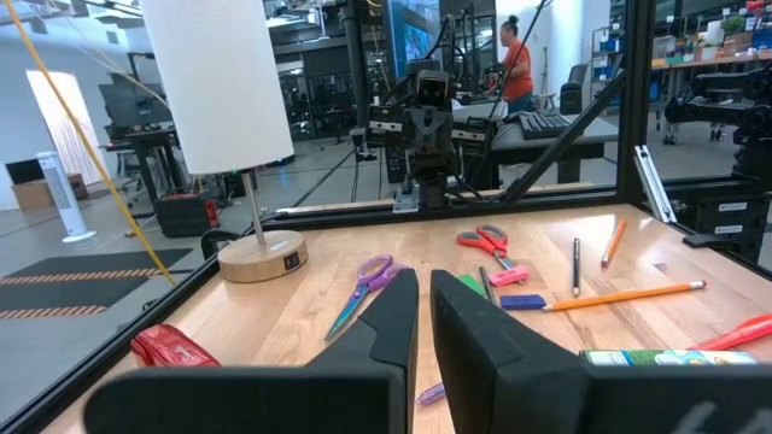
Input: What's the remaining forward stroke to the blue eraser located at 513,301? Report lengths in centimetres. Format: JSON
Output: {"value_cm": 28.5}
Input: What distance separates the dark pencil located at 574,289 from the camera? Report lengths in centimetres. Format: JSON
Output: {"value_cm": 45.2}
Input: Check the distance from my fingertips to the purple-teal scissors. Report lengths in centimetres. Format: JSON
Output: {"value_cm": 43.9}
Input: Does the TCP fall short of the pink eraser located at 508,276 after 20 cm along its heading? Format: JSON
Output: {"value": true}
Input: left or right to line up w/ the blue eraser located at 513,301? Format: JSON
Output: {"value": "right"}
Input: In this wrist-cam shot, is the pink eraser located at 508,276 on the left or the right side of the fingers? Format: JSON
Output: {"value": "right"}
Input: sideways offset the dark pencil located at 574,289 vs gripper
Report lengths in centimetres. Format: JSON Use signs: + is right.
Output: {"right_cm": 20.4}
